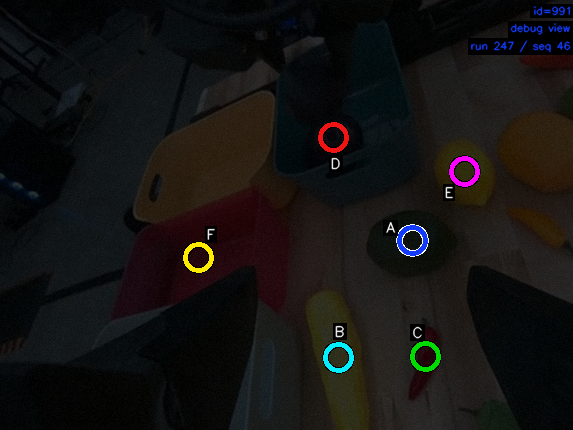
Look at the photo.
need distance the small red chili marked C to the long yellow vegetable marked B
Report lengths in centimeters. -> 6.7 cm
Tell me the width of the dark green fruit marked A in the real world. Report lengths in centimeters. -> 6.2 cm
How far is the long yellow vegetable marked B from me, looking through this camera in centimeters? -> 30.1 cm
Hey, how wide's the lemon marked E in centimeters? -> 4.9 cm
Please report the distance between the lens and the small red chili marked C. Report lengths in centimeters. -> 29.3 cm
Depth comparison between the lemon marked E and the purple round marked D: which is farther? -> the purple round
